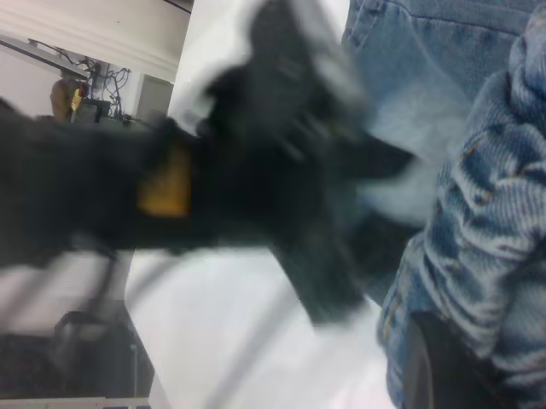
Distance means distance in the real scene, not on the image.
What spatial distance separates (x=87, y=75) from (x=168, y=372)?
68.42 inches

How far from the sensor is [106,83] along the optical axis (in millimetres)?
1915

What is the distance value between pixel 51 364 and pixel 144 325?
1722mm

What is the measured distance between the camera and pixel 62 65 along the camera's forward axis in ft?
7.446

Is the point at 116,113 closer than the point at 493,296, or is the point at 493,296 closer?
the point at 493,296

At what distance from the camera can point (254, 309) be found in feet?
1.844

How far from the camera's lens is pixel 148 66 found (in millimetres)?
969

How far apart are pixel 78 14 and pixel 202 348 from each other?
608 mm

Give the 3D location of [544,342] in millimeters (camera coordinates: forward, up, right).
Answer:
(96, -25, 51)

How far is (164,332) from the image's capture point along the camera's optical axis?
78.4cm

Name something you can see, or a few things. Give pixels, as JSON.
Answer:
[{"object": "ruched waistband", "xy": [494, 213]}]

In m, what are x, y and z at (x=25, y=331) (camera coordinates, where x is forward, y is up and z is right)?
(2.475, -0.582, -1.147)

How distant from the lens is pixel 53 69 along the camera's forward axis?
2383 mm

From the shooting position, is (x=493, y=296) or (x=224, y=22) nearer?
(x=493, y=296)

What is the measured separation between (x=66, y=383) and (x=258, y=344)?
1.991 meters

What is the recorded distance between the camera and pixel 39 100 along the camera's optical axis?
8.008ft

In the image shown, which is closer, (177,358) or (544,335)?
(544,335)

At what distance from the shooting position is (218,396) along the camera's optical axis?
0.608 meters
